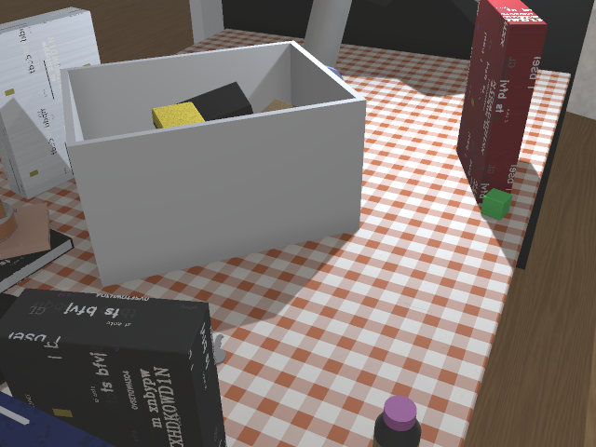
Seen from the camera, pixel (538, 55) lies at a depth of 85.6 cm.
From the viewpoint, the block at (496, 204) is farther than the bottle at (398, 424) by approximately 41.9 cm.
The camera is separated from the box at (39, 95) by 98.5 cm.
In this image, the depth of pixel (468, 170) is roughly 106.2 cm.
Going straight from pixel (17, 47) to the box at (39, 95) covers 8.5 cm.
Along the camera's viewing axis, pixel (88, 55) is 103.5 cm out.
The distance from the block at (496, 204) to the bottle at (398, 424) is 52.4 cm.
